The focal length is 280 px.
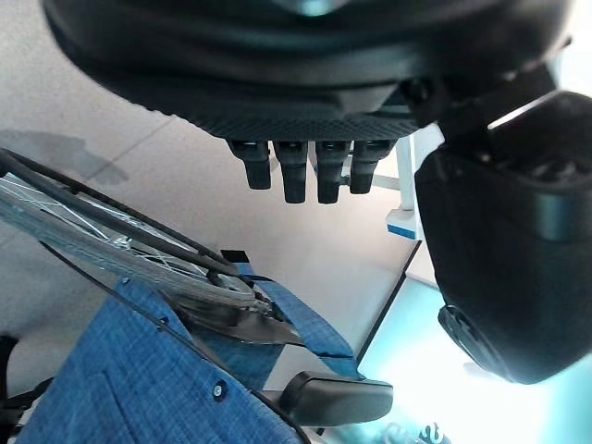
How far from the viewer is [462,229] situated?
6.5cm

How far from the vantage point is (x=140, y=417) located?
0.254 meters

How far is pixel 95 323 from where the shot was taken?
1.148ft

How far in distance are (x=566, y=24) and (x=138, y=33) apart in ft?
0.218

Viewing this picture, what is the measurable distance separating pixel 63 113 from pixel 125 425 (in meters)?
0.571

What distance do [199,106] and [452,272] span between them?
0.239 ft

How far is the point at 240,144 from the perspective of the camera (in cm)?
11.1

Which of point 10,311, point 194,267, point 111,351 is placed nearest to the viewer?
point 111,351

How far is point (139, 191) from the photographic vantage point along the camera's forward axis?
667 millimetres

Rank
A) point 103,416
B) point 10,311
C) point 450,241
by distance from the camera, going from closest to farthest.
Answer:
point 450,241, point 103,416, point 10,311

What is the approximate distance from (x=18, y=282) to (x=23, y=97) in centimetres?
34.9

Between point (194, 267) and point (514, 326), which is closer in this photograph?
point (514, 326)

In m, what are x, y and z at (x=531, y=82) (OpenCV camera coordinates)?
(0.038, -0.026, 0.049)

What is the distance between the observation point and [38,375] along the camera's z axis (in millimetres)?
616

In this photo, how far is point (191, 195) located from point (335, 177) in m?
0.702

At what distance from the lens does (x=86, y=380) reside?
0.991ft

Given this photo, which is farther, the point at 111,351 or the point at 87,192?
the point at 87,192

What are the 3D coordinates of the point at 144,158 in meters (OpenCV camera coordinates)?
(-0.385, -0.170, 0.657)

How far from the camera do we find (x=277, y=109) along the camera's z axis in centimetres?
6.2

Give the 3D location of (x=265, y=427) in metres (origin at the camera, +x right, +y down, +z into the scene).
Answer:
(-0.034, 0.148, 0.214)

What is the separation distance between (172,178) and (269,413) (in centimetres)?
65.0

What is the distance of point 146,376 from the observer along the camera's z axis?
0.275 m

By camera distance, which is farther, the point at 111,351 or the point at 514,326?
the point at 111,351
